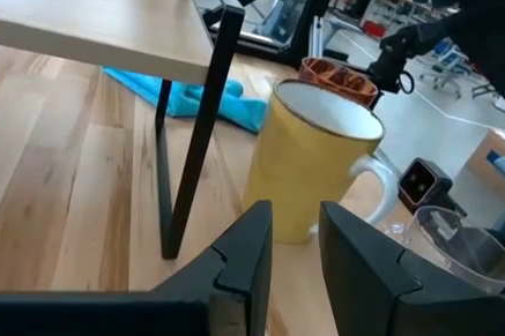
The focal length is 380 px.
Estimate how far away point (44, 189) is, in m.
0.285
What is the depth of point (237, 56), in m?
0.722
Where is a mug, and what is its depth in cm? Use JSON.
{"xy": [317, 163], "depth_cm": 27.8}
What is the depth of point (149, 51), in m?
0.193
